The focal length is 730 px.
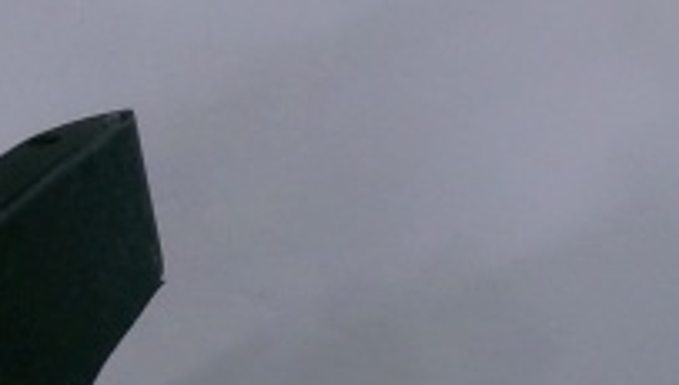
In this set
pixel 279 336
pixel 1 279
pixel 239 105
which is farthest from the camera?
pixel 239 105

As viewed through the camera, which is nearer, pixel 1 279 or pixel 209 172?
pixel 1 279

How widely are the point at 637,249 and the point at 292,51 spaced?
85 mm

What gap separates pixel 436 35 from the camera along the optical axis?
0.164m

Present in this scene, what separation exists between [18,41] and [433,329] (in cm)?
10.8

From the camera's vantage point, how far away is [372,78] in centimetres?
15.9

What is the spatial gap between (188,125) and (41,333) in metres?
0.082

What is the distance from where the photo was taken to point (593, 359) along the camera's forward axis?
0.129m

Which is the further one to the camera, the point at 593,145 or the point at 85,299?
the point at 593,145

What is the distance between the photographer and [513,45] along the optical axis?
16.2 centimetres

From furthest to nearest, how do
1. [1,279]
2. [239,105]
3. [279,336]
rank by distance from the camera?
[239,105] → [279,336] → [1,279]

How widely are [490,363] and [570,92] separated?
64mm

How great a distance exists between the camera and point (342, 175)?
0.148 meters

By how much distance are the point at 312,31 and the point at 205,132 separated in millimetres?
33

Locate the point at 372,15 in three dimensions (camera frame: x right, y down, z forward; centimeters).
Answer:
(0.8, -4.1, 16.7)

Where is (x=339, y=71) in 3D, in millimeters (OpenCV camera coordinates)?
(0, -26, 160)

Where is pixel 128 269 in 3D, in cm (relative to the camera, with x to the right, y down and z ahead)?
(-2.5, 0.9, 9.3)

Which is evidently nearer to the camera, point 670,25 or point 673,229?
point 673,229

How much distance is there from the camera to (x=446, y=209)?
143 millimetres

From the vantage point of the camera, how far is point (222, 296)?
0.452 ft

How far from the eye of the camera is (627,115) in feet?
0.499

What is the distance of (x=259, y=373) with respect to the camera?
0.131m

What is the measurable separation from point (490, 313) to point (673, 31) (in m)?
0.085
